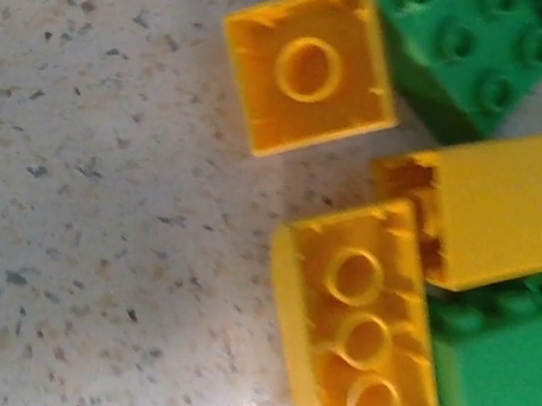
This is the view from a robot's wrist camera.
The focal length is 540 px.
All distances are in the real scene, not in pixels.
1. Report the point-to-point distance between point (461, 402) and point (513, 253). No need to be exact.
About 4 cm.
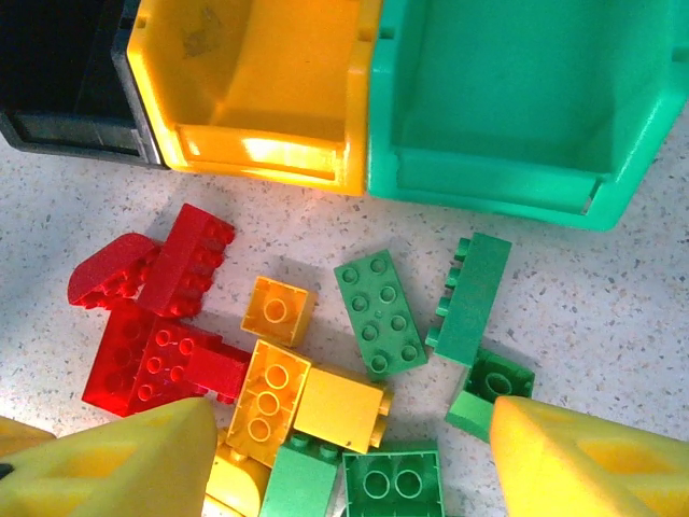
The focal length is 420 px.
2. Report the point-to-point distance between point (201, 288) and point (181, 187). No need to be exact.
About 7 cm.
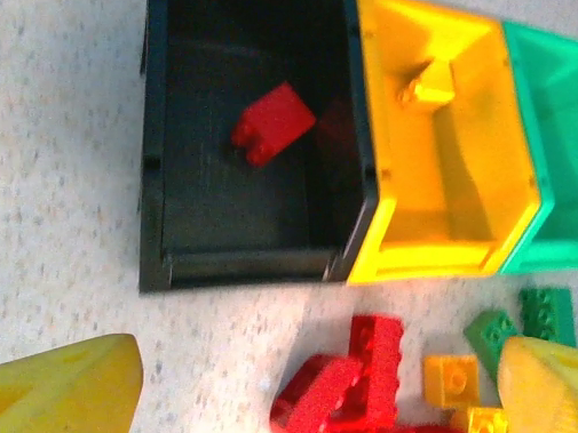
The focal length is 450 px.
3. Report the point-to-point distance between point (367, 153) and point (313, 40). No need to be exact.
About 11 cm.
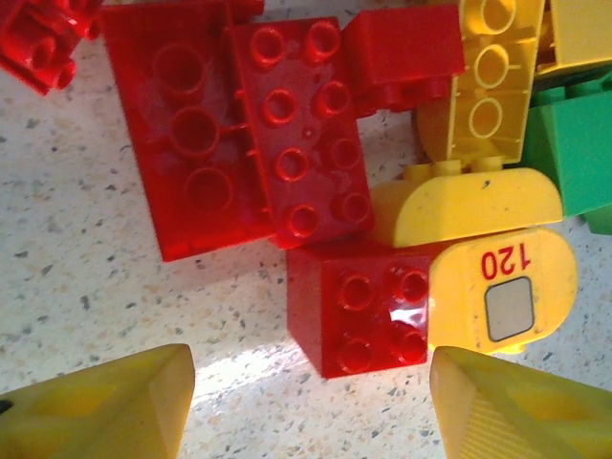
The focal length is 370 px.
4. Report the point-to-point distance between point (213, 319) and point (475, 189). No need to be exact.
About 9 cm.
